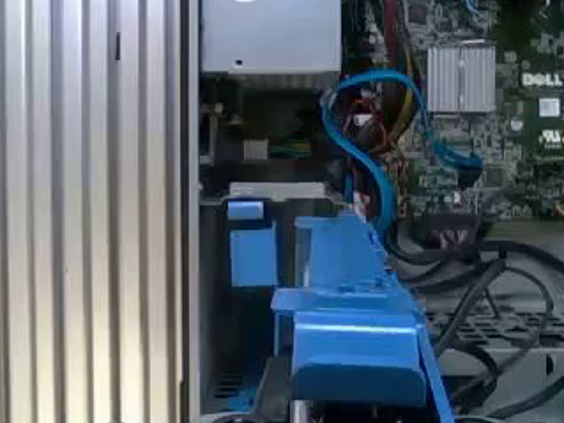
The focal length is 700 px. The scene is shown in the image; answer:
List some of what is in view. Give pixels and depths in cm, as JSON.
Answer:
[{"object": "blue carrier", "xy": [359, 407], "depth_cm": 11.8}]

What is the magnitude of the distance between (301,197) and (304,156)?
0.278 ft

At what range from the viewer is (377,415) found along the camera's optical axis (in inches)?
4.62

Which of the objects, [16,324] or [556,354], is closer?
[556,354]

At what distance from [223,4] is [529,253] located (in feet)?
0.92

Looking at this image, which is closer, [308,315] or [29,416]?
[308,315]

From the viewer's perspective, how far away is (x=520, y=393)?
15.28 inches

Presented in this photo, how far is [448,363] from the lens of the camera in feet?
1.28

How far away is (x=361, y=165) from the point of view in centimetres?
38.2

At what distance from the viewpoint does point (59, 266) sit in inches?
18.83

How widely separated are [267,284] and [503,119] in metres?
0.22

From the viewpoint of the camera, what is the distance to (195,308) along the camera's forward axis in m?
0.31

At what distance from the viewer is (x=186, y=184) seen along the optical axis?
30.9cm

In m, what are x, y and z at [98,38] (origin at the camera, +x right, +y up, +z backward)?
(-0.124, 0.117, -0.465)

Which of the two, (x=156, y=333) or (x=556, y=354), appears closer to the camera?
(x=556, y=354)

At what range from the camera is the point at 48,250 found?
47.5 cm

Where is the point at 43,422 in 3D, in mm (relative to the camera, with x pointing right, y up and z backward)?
(-163, -143, -486)

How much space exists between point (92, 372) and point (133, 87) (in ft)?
0.64
